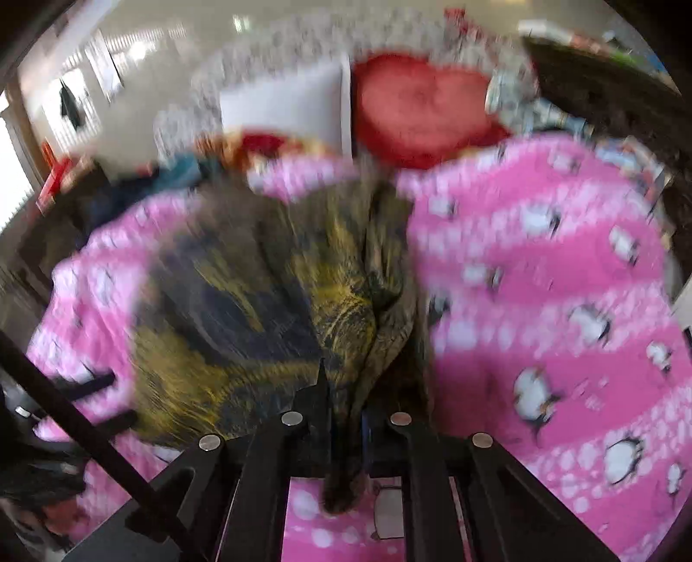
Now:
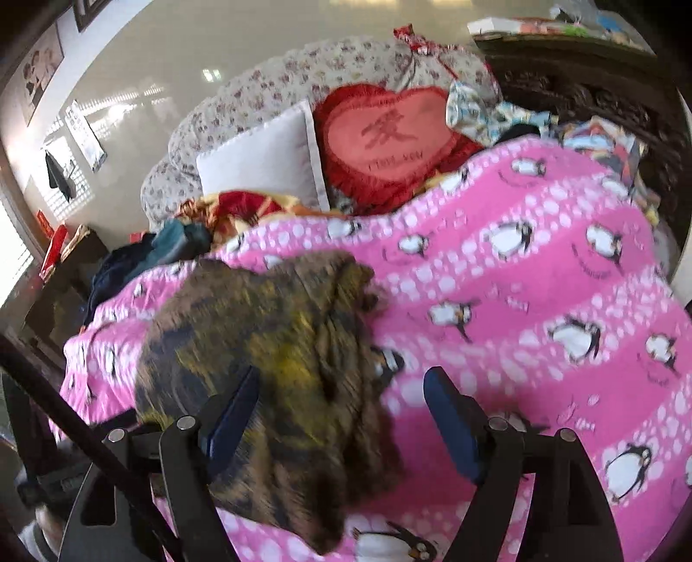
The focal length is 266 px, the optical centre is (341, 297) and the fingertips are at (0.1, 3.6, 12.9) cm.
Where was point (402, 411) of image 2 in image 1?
[445, 350]
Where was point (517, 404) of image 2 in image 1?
[543, 368]
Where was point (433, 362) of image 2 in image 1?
[461, 313]
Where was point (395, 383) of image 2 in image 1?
[442, 319]
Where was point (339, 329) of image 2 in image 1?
[393, 239]
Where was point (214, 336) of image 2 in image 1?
[248, 251]
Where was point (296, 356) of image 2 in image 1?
[340, 275]
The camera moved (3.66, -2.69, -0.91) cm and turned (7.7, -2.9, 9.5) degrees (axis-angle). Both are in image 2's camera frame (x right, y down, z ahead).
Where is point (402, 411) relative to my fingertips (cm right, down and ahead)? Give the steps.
In image 1: (445, 350)
Lens distortion: small
Corrected for the turn = (445, 350) rotated by (-7.7, 2.9, -9.5) degrees = (475, 370)
Disparity in x = 475 - 402 = 73 px
Pixels from centre = 475 - 341 = 134 px
Depth = (focal length × move right - pixels from centre × move ahead) / disparity = (266 × 3.66 - 134 × (-0.91)) / 73 = (973.56 - (-121.94)) / 73 = 1095.5 / 73 = 15.0 cm
Right of the camera ≈ 3.8 cm
Down from the camera ≈ 7.1 cm
From the fingertips = (right, down, depth) - fingertips = (3.8, 7.1, 15.0) - (0.1, 3.6, 12.9) = (3.7, 3.5, 2.1) cm
If I closed now, would that point be between the fingertips? no
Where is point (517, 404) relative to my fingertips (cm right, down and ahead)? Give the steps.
In image 1: (543, 368)
Lens distortion: too large to triangulate
Depth by eye ≈ 13.4 cm
Right of the camera ≈ 11.3 cm
Down from the camera ≈ 6.9 cm
From the fingertips = (right, down, depth) - fingertips = (11.3, 6.9, 13.4) - (0.1, 3.6, 12.9) = (11.2, 3.3, 0.5) cm
If I closed now, would that point be between the fingertips? no
